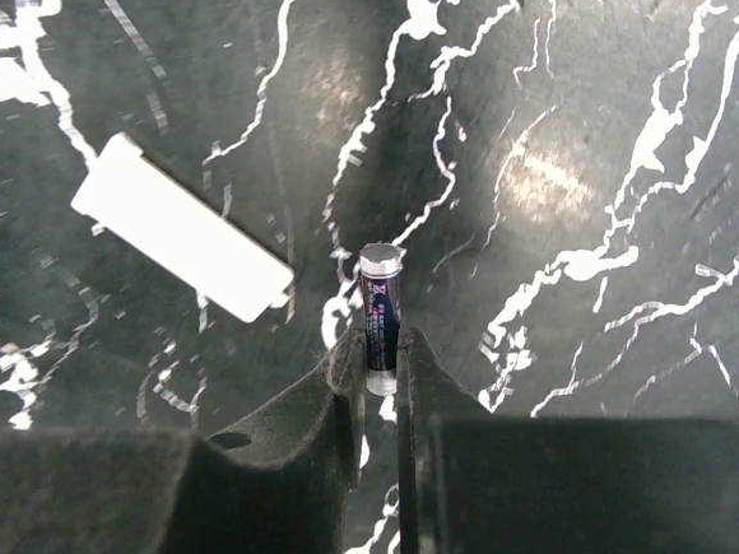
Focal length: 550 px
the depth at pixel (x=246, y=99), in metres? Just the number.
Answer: 0.144
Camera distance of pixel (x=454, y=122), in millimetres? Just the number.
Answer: 140
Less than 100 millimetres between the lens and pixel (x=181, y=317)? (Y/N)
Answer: N
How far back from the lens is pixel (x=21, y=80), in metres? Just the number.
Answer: 0.149
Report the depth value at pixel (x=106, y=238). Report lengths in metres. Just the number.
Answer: 0.172
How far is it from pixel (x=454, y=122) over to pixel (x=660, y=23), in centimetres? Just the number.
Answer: 5.2
